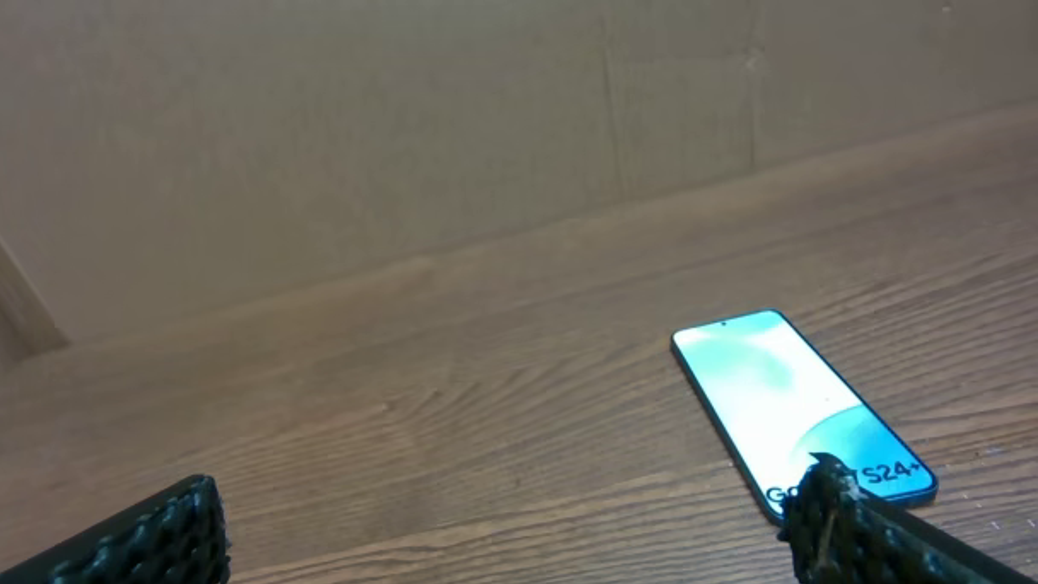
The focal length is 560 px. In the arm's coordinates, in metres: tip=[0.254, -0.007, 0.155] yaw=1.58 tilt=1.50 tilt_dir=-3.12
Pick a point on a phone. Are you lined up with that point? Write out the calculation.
Phone: at (789, 412)
Going straight down, the gripper lands: below the picture
Offset right in the picture ≈ 0.130 m
Offset up in the picture ≈ 0.164 m
Picture right, in the arm's axes = (cos(yaw), sin(yaw)) = (cos(1.58), sin(1.58)) = (-0.009, 1.000)
Picture up, in the arm's axes = (-sin(yaw), cos(yaw)) = (-1.000, -0.009)
Move = offset right × picture right + offset up × picture up = 0.130 × (-0.009, 1.000) + 0.164 × (-1.000, -0.009) = (-0.165, 0.129) m
New position = tip + move = (0.254, -0.007) + (-0.165, 0.129) = (0.089, 0.122) m
Distance to move = √((-0.165)² + 0.129²) = 0.209 m
Lined up (within 0.02 m)? 0.209 ≥ 0.02, so no
